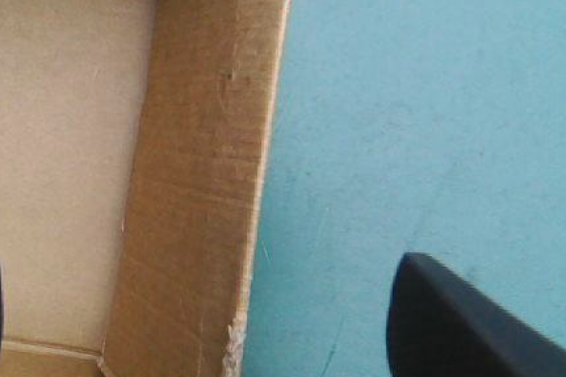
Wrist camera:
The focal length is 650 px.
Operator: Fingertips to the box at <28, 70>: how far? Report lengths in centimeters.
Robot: 21.3cm
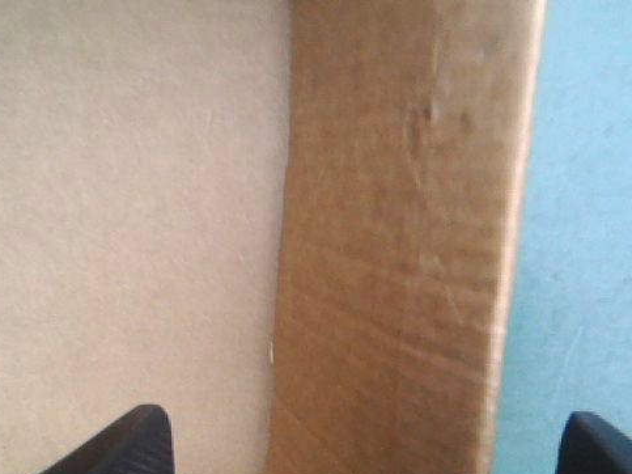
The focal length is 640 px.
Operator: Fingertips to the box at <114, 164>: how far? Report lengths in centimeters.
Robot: 13.6cm
